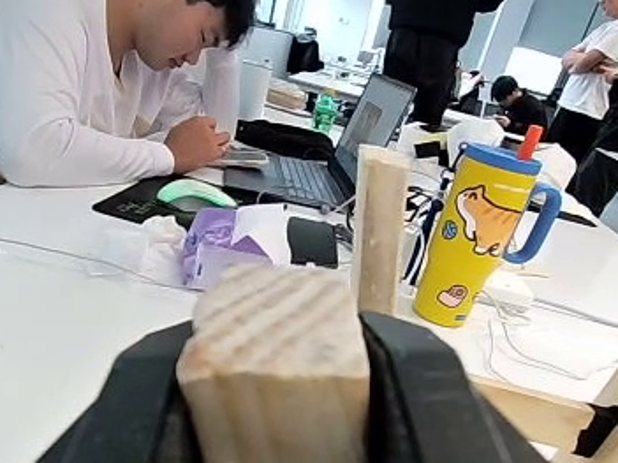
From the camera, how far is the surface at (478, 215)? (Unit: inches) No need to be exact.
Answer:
Roughly 21 in from the viewpoint.
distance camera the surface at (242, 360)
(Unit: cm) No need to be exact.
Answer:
Somewhere near 7 cm.
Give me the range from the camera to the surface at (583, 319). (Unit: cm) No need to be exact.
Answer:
Maybe 69 cm.
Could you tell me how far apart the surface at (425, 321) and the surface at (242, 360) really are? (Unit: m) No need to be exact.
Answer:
Somewhere around 0.55 m.
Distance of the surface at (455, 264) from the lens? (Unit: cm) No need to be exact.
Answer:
56 cm or so.
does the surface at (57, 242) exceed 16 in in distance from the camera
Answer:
yes
